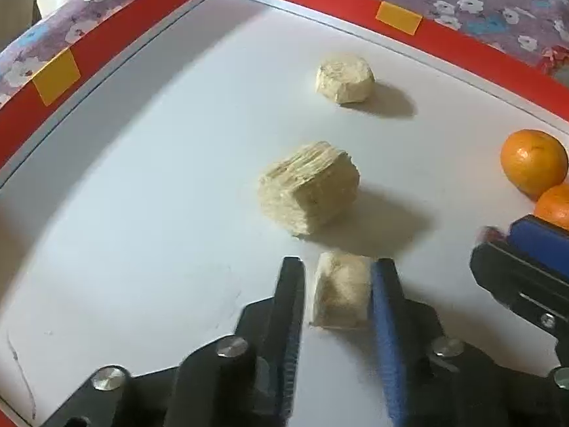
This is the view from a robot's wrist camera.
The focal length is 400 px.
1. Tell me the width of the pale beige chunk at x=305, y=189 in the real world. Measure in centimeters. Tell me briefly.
3.5cm or so.
